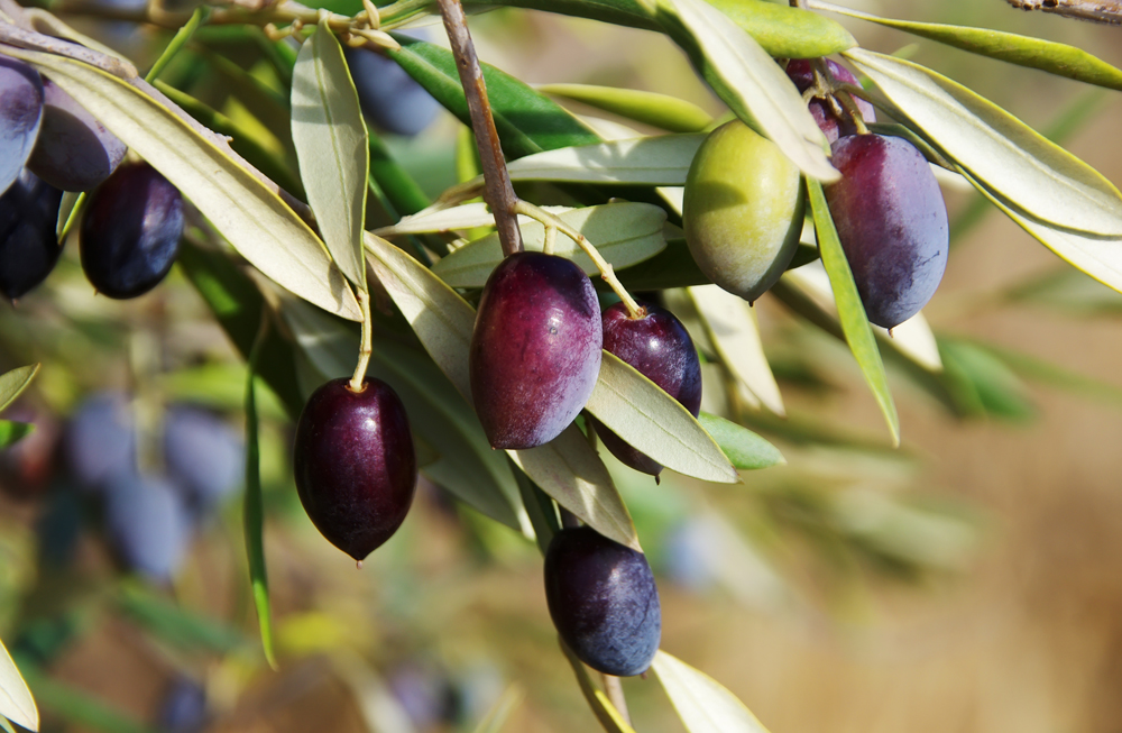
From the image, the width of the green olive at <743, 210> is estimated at 1.3 cm.
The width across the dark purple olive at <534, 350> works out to 1.4 cm.
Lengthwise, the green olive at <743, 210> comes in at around 2.0 cm.
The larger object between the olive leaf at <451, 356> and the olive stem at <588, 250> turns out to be the olive leaf.
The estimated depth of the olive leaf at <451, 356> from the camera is 13.4 cm.
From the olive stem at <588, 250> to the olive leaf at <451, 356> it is 2.4 cm.
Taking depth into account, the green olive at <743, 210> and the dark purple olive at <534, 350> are 2.7 cm apart.
